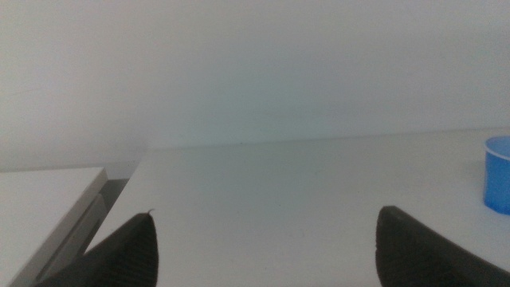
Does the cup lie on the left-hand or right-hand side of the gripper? Right
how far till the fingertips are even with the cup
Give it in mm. 262 millimeters
